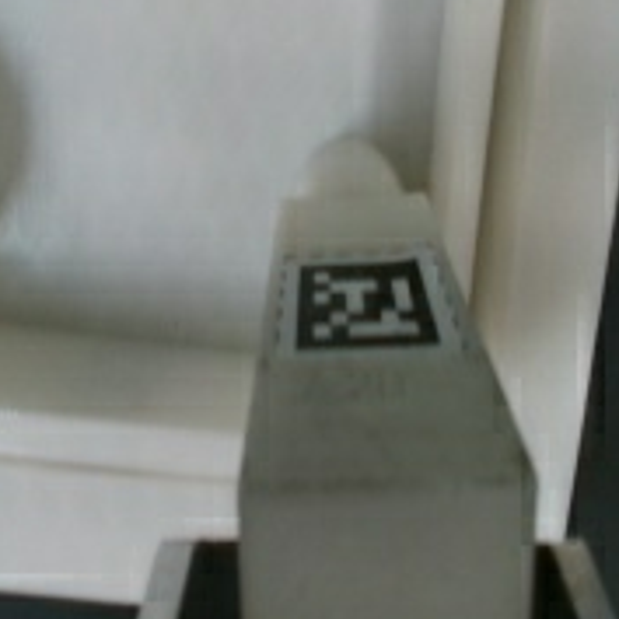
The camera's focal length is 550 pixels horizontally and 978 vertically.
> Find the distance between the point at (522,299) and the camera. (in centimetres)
11.4
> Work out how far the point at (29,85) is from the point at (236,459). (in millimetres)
71
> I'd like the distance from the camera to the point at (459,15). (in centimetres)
11.9
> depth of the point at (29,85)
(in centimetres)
13.5
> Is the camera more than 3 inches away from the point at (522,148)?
Yes
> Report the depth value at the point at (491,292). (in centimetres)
11.5
